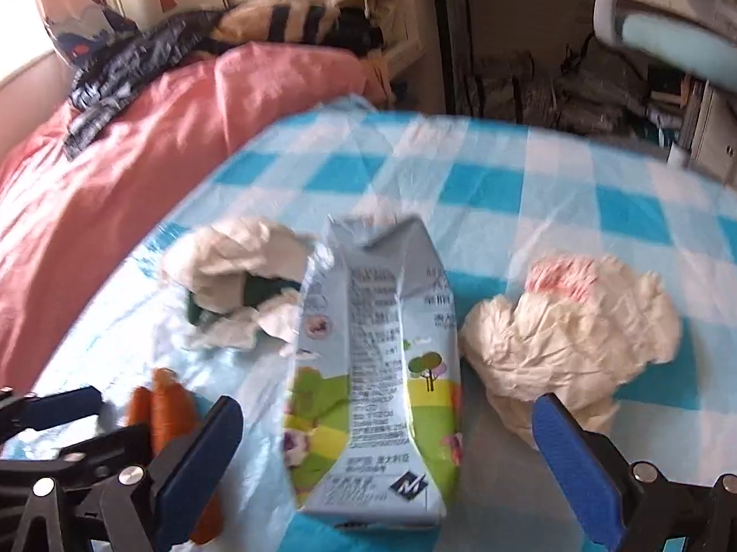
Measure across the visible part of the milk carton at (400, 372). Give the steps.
True size ≈ 5.8 cm
Endpoints: (293, 374), (459, 371)
Size in the image = √((459 - 293)² + (374 - 371)²) = 166 px
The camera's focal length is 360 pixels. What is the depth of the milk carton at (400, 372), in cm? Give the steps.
Depth = focal length · true size / size in the image = 360 · 5.8 / 166 = 12.6 cm
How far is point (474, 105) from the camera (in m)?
1.10
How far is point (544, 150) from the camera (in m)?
0.26
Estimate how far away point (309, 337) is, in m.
0.13
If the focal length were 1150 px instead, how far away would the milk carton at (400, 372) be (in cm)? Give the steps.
Depth = focal length · true size / size in the image = 1150 · 5.8 / 166 = 40.2 cm
